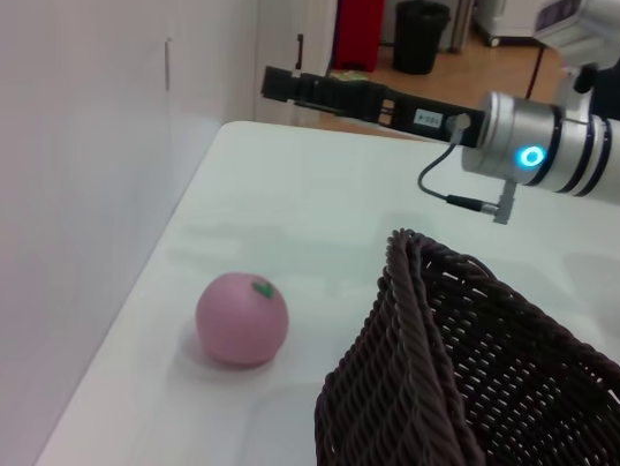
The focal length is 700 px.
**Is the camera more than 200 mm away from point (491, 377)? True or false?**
True.

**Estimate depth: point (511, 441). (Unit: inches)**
16.2 in.

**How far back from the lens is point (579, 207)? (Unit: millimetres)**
712 mm.

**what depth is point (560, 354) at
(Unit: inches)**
15.2 in.

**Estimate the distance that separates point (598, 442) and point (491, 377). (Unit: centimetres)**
6.4 cm.

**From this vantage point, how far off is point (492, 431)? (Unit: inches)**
16.3 in.

